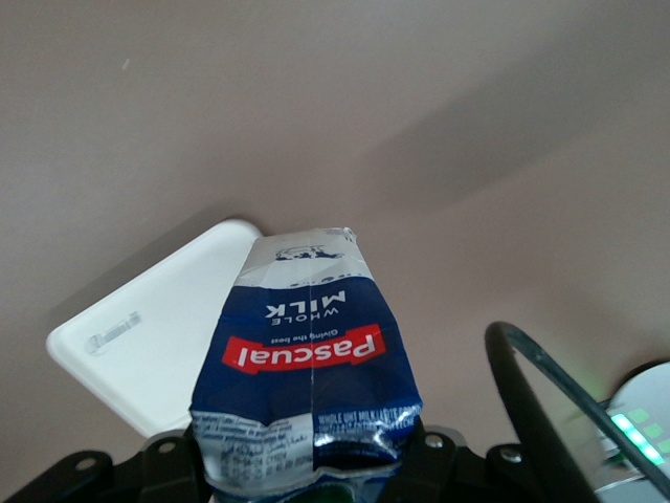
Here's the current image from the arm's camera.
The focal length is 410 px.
The surface at (117, 87) is it farther from camera than the surface at (129, 238)? Answer yes or no. No
Where along the depth axis is the surface at (271, 227), counting from the camera, in mm? Estimated at 457 mm.
Of the surface at (326, 182) and the surface at (218, 330), is the latter farther from the camera? Answer yes or no. No
Depth reading at the surface at (336, 170), in mm? Depth: 436 mm.
The surface at (252, 201) is how far from the camera, in mm? Somewhere near 444 mm.
